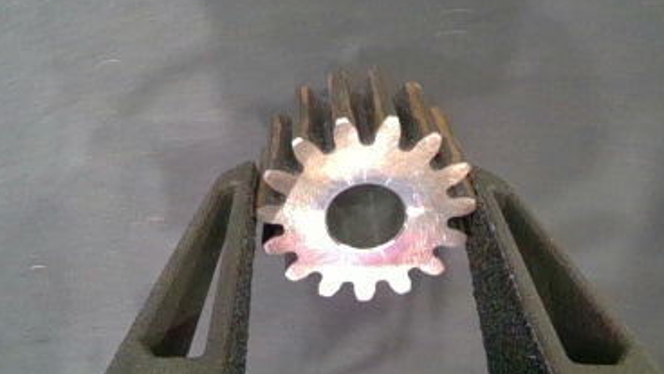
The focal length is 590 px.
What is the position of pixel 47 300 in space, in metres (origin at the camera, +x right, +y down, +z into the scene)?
(-0.082, 0.033, 0.163)

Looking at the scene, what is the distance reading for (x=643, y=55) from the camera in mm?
152

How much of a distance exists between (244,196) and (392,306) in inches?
3.49

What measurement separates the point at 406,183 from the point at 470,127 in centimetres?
5.5

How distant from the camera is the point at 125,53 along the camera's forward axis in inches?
5.26

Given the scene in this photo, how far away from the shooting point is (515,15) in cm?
14.3

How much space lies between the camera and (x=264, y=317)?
0.18m

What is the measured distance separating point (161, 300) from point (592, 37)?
0.12 meters

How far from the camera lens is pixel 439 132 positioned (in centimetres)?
10.6

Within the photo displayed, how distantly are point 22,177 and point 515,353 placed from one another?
4.83 inches

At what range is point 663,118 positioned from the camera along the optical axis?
6.38 inches

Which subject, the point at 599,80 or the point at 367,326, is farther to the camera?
the point at 367,326

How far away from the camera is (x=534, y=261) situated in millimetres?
98

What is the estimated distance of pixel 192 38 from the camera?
0.13 meters

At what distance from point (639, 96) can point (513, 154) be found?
36 millimetres

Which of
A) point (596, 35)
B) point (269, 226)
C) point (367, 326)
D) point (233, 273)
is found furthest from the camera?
point (367, 326)

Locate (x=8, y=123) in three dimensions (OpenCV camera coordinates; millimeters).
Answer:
(-78, -15, 138)

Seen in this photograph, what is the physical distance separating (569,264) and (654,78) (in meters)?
0.09

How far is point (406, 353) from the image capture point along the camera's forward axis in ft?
0.63

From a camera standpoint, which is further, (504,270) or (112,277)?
(112,277)

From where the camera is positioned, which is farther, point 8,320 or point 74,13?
point 8,320

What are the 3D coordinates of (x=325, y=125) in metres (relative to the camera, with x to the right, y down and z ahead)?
(-0.001, -0.012, 0.115)

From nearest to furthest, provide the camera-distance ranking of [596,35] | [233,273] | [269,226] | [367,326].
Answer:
[233,273] < [269,226] < [596,35] < [367,326]
